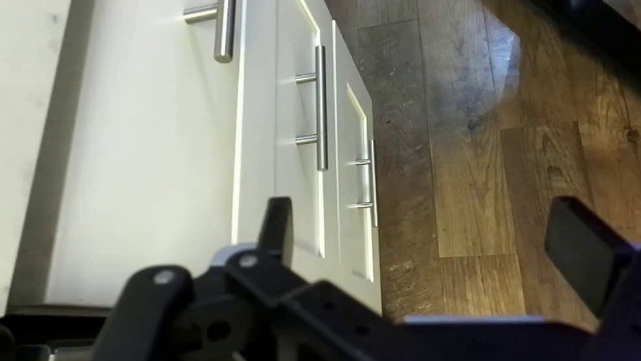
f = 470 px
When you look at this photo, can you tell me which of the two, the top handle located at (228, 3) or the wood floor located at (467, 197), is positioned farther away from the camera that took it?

The wood floor

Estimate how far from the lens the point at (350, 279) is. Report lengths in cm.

67.5cm

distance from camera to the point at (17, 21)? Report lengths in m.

0.177m

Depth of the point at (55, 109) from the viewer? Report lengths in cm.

20.7cm

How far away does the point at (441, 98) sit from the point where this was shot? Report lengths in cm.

107.8cm

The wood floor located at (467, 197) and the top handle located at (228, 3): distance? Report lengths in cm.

80.0cm

